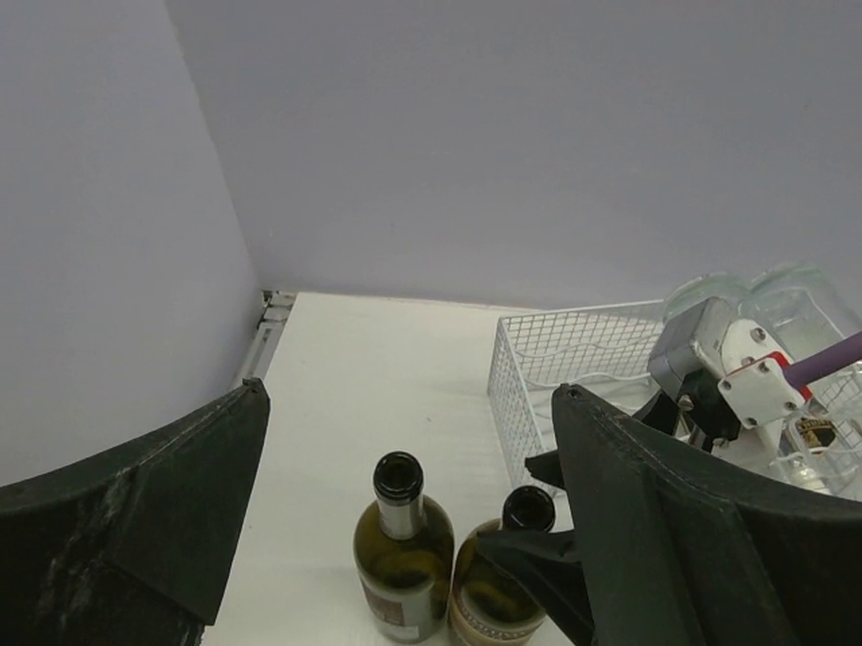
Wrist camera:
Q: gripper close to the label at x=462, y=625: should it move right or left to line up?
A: right
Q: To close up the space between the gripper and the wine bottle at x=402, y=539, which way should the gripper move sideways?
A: left
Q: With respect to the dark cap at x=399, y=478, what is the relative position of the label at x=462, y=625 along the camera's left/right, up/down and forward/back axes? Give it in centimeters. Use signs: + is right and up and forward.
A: 4.1, -13.5, 8.7
